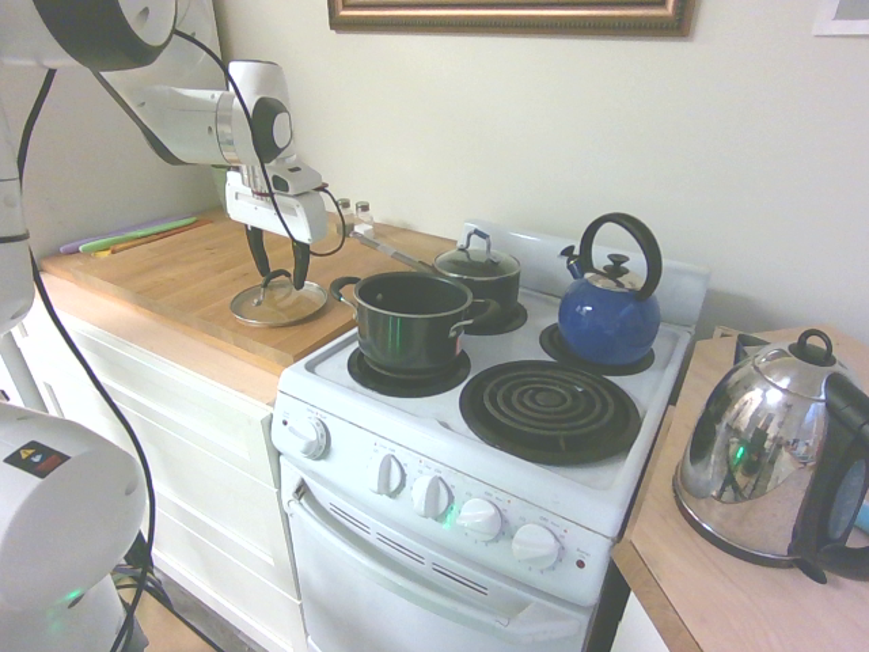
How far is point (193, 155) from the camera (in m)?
0.71
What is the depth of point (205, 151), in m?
0.70
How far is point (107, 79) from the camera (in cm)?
55.9
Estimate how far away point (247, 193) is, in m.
0.87
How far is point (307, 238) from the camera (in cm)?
83.3
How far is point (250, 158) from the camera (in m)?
0.71
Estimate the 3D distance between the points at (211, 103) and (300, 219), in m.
0.20
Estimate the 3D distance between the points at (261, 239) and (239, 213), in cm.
5.4
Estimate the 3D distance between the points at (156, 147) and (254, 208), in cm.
19.2
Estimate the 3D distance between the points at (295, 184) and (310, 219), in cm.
5.6
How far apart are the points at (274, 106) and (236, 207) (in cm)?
24.0
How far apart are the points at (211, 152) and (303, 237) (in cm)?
18.2
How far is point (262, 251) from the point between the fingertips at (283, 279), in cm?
5.8
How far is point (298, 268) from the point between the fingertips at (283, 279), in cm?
6.8
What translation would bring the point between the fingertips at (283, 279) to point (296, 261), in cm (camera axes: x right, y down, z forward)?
3.9, -2.4, -5.9
